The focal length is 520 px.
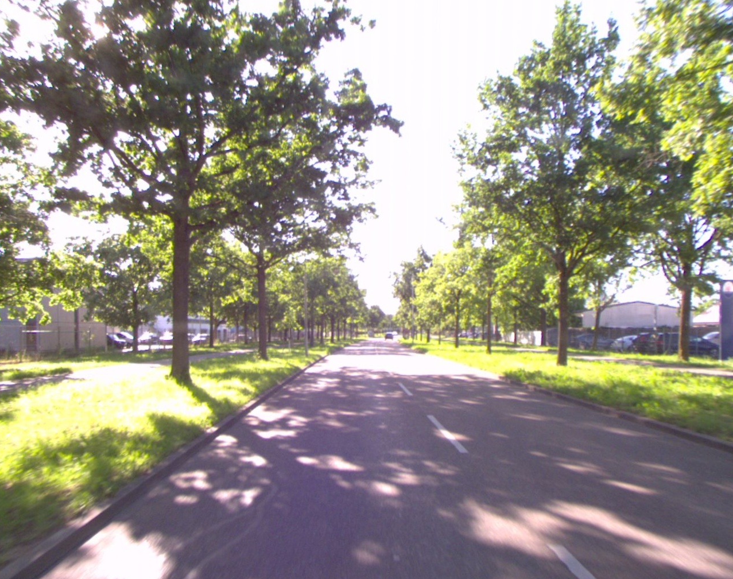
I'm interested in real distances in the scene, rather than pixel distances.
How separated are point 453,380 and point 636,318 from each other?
52.2 meters

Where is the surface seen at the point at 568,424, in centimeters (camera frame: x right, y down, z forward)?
(366, 247, 947)

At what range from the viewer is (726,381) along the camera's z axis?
1475 centimetres

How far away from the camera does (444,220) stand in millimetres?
22444

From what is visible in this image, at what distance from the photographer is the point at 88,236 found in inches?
1490

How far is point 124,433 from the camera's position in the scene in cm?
789

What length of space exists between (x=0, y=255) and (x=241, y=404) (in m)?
15.3

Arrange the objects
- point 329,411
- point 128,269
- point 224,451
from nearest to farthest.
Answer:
point 224,451, point 329,411, point 128,269

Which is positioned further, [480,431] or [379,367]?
[379,367]

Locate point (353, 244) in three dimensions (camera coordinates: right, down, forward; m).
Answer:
(-0.65, -2.05, 24.62)

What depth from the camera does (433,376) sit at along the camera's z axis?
62.1 ft

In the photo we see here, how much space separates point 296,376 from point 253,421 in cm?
891

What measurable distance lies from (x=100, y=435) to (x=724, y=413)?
10.9 m

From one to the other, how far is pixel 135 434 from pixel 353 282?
206 ft

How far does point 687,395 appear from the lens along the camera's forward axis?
12.0 m

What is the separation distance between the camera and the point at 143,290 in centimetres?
3884

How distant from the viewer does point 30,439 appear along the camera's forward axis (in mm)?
7865

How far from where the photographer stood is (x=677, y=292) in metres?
31.2

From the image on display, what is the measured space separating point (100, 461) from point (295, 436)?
3.07 m

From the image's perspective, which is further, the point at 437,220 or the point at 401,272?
the point at 401,272

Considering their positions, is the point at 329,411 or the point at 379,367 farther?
the point at 379,367

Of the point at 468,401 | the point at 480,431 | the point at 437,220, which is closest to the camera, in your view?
the point at 480,431

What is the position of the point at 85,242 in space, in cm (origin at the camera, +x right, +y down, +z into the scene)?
(-2116, -346, 3881)
